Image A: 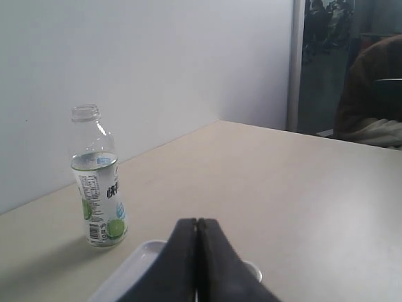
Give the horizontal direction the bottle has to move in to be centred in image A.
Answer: right
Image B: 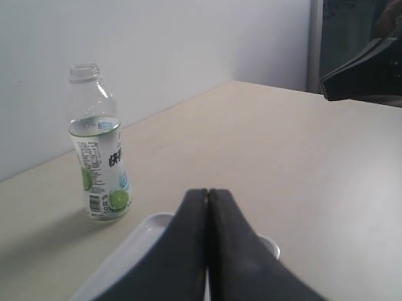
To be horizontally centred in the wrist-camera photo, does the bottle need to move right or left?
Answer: right
